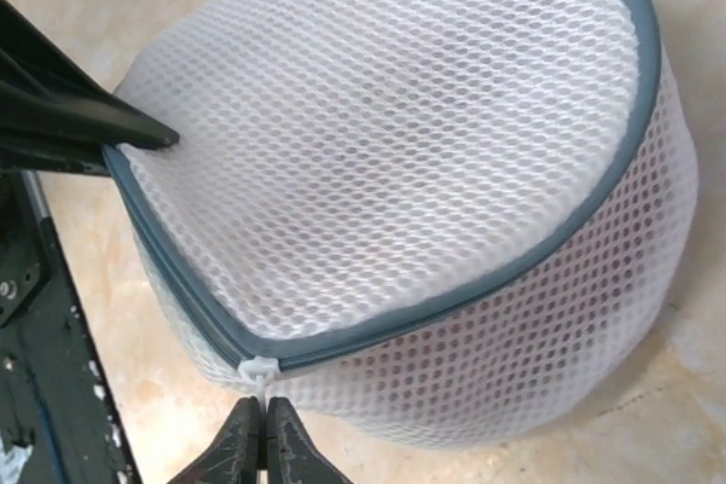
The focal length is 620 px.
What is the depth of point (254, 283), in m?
0.153
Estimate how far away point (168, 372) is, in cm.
35.3
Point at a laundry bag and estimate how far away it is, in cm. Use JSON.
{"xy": [409, 211], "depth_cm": 15.3}
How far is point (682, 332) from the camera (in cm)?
20.1
